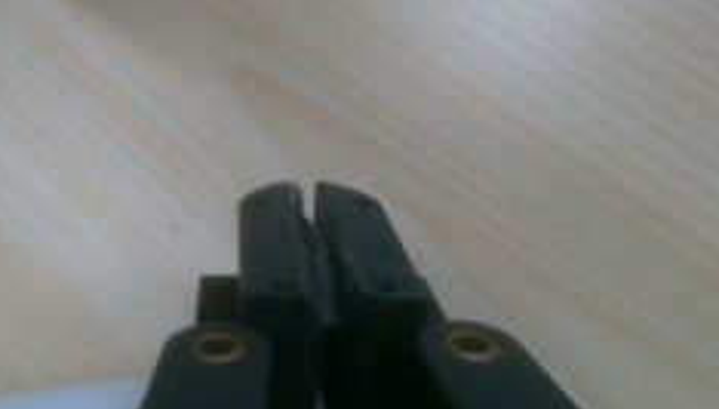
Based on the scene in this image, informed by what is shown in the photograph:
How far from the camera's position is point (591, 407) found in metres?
0.147

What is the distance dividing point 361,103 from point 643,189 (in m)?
0.072

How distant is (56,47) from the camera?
151mm

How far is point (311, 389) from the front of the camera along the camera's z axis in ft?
0.265

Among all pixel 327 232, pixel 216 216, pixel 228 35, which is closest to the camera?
pixel 327 232

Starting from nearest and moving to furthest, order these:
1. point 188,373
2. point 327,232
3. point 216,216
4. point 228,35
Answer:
point 188,373 < point 327,232 < point 216,216 < point 228,35

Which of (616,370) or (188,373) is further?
(616,370)

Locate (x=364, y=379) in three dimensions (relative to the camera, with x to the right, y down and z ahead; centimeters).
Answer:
(0.0, 2.0, 7.7)

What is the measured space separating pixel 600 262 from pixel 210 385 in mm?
122

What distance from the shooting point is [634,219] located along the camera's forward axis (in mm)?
172

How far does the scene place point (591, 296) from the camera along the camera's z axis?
0.159m

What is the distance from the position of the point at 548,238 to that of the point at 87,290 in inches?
4.08

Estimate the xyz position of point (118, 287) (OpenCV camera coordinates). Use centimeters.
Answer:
(-4.9, 1.7, 13.1)

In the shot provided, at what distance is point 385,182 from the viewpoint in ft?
0.520

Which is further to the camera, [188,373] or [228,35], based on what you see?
[228,35]

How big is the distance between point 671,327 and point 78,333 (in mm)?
128

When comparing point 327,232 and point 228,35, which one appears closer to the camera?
point 327,232

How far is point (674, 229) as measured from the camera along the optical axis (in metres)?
0.173

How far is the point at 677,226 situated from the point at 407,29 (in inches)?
3.19

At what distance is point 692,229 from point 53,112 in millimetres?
153

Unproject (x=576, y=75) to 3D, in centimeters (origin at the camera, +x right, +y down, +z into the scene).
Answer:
(5.6, -3.4, 18.8)

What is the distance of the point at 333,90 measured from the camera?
16.6 cm

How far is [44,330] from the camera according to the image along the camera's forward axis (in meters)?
0.123
